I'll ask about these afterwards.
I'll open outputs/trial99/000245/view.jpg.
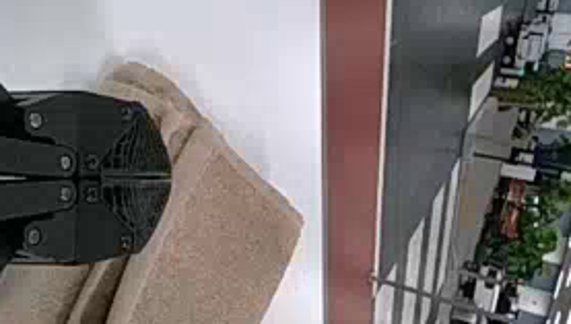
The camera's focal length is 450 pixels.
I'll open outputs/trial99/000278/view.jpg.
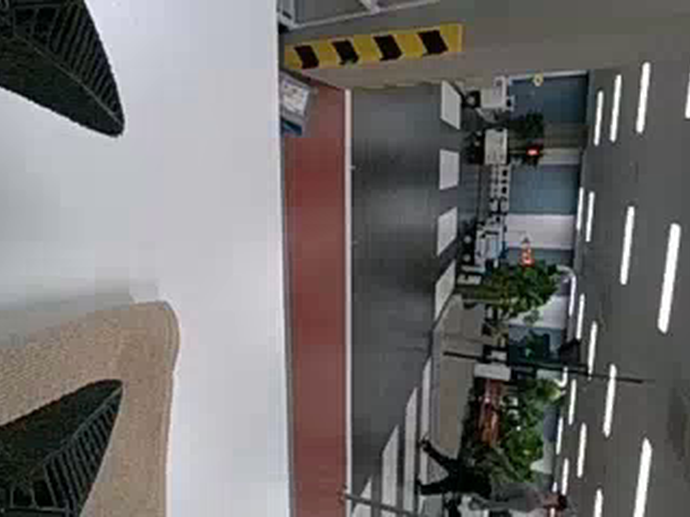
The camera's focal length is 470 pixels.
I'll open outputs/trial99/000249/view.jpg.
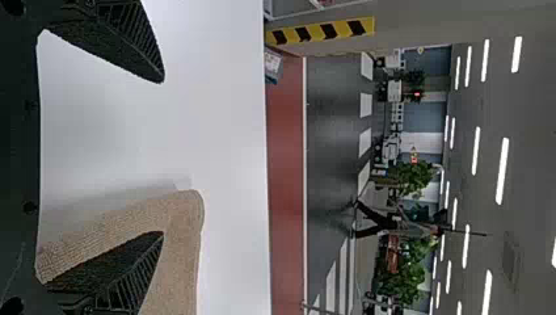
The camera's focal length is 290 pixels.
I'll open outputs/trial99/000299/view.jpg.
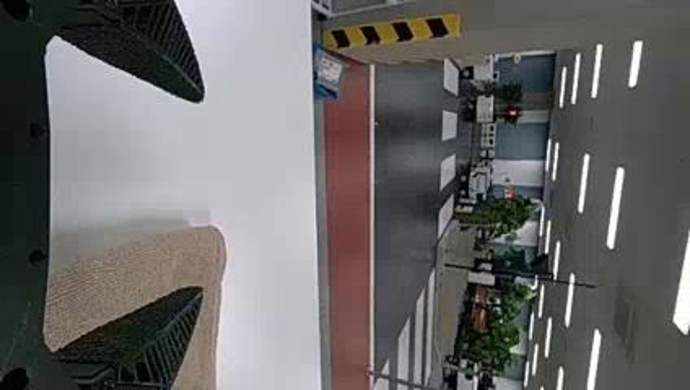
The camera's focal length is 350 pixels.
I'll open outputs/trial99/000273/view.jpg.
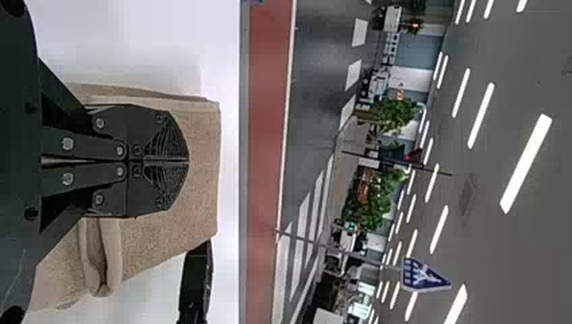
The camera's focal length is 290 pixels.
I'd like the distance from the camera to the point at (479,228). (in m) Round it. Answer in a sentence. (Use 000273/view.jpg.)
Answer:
The point at (479,228) sits 4.5 metres from the camera.
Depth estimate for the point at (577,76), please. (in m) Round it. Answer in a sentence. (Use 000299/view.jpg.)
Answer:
The estimated depth of the point at (577,76) from the camera is 9.2 metres.
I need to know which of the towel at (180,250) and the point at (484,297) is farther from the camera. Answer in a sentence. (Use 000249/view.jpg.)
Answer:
Of the pair the towel at (180,250) and the point at (484,297), the one farther out is the point at (484,297).
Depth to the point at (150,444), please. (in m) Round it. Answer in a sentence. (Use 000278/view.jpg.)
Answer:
From the look of it, the point at (150,444) is 0.3 metres from the camera.
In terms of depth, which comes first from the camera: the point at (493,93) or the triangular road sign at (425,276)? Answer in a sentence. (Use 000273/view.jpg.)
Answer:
Between the triangular road sign at (425,276) and the point at (493,93), the nearer to the camera turns out to be the triangular road sign at (425,276).
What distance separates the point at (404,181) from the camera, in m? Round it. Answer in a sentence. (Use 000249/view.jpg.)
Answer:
The point at (404,181) has a depth from the camera of 8.6 metres.
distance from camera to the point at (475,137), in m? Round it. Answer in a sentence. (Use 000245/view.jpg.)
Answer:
From the lens, the point at (475,137) is about 6.8 metres away.
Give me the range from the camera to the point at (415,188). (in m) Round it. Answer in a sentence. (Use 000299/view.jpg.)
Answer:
The distance from the camera to the point at (415,188) is 4.9 metres.
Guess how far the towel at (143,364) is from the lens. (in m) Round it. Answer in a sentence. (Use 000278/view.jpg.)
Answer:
The depth at the towel at (143,364) is 0.3 metres.
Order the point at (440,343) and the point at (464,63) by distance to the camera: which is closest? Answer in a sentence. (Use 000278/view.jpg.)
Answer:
Between the point at (440,343) and the point at (464,63), the lens is nearest to the point at (464,63).
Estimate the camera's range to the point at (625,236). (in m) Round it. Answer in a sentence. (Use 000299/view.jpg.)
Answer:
From where the picture was taken, the point at (625,236) is about 4.9 metres away.
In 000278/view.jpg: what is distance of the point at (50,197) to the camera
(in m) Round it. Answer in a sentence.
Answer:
Seen from the camera, the point at (50,197) lies at a depth of 0.3 metres.
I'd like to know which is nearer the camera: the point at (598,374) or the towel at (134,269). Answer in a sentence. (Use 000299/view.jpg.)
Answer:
Checking the point at (598,374) against the towel at (134,269), the one with less depth is the towel at (134,269).
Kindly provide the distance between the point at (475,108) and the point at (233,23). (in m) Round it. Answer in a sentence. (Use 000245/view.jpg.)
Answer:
In the real scene, the point at (475,108) and the point at (233,23) are separated by 7.3 metres, point to point.
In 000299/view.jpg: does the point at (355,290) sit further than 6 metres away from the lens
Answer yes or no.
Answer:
No.
